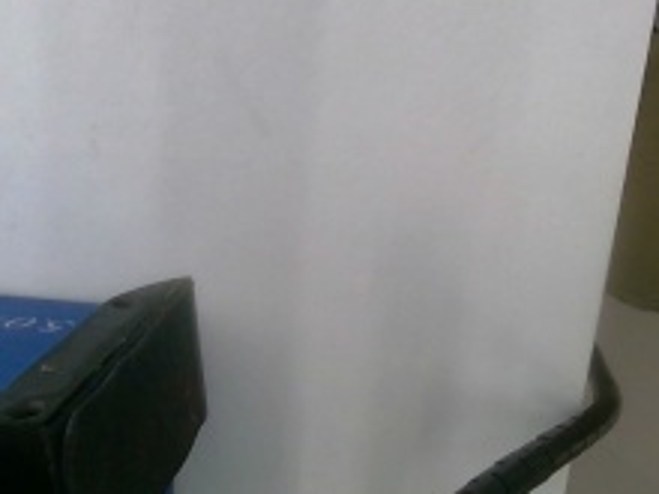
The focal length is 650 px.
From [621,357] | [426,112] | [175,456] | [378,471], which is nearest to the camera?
[175,456]

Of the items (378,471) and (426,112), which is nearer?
(426,112)

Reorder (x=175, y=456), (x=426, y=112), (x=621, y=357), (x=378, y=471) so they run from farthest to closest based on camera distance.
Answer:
(x=621, y=357), (x=378, y=471), (x=426, y=112), (x=175, y=456)

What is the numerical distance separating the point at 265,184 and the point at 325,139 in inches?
0.93

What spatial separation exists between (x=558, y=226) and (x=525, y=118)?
0.035 metres

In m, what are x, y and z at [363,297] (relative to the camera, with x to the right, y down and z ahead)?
(0.011, 0.017, 0.211)

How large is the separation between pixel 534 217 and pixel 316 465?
111mm

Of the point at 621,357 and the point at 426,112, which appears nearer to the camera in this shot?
the point at 426,112

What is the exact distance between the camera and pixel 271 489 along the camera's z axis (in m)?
0.226

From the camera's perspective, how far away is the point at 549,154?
197 mm

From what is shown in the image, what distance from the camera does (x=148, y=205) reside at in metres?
0.213

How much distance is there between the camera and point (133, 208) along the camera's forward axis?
0.701ft

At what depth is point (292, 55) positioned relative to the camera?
0.201 meters

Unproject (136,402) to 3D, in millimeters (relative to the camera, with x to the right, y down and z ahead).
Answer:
(-24, 19, 83)

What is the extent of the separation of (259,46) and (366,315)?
0.090 meters

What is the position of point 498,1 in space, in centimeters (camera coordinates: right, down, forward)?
(5.1, -7.3, 19.2)

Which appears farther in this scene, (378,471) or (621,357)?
(621,357)

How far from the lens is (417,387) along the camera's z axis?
0.702 ft

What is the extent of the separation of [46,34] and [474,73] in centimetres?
13.0

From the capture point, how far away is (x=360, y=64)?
199 millimetres

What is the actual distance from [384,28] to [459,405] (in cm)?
12.3

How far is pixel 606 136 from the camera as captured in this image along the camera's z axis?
194mm

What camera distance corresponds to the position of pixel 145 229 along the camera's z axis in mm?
214
